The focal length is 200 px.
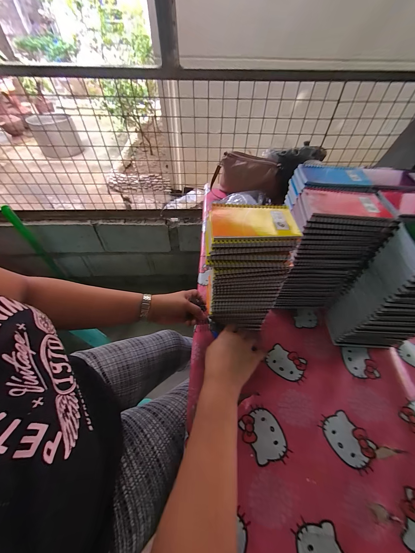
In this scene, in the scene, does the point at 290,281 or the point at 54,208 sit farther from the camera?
the point at 54,208

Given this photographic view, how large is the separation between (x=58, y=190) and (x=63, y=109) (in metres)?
0.370

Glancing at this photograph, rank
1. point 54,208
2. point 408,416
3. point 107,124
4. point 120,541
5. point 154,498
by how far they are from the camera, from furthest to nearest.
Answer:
point 54,208, point 107,124, point 408,416, point 154,498, point 120,541

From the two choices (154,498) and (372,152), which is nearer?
(154,498)

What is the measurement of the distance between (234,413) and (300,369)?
24.3cm

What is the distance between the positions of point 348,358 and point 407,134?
1.052m

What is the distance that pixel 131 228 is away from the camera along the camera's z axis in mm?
1128

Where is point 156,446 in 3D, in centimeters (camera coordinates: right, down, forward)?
(-9.3, 31.2, 37.1)

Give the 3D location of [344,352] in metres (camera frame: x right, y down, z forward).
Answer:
(0.325, 0.179, 0.479)

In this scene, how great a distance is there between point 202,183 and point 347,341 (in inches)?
34.63

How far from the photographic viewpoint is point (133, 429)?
0.390m

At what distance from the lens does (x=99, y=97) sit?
74.3cm

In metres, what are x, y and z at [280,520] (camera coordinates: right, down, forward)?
(0.113, 0.375, 0.311)

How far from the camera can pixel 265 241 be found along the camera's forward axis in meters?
0.301

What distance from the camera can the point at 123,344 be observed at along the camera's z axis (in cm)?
58.3

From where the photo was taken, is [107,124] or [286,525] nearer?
[286,525]

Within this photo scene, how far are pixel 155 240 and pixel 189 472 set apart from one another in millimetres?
1081

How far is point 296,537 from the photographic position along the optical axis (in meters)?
0.302

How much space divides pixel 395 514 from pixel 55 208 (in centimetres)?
152.6

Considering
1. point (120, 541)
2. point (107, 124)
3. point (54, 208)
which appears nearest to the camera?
point (120, 541)

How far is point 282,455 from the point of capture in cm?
36.0

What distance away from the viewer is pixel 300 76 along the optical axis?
0.732 m

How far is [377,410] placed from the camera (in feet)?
1.327
